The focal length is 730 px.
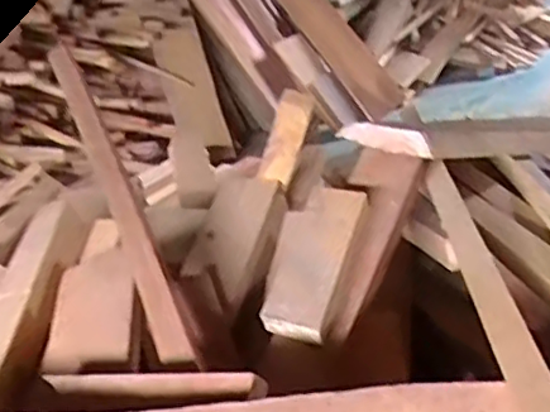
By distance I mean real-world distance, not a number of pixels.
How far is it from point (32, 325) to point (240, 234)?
380mm

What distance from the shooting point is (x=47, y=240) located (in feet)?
4.684

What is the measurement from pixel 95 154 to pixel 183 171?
32.9cm

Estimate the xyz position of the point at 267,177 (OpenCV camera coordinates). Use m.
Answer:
(-0.014, -0.054, 1.384)

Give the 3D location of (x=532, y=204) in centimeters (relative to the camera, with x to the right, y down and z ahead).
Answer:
(39.6, -0.3, 109.9)

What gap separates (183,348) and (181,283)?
188 millimetres

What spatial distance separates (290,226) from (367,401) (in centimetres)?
43.1

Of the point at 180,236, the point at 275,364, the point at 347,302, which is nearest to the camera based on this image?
the point at 347,302

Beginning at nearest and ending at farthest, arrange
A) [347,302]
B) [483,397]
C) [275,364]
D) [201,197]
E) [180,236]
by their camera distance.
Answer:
[483,397], [347,302], [275,364], [180,236], [201,197]

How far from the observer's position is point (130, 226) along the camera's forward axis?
121.2 centimetres

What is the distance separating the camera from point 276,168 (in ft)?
4.444

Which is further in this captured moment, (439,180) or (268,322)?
(439,180)

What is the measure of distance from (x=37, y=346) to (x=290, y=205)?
52.2 centimetres

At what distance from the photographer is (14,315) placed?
49.36 inches

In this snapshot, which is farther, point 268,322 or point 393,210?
point 393,210

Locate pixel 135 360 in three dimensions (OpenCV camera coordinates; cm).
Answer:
(-20.5, 22.8, 108.2)

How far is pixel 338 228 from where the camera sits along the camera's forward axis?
43.64 inches

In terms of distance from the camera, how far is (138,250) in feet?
3.825

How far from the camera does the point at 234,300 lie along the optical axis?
1.226m

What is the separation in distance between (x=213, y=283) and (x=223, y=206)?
0.201 meters

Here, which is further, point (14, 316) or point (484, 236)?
point (14, 316)

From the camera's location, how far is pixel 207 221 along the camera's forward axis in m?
1.358

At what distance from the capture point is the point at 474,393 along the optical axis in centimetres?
74.4
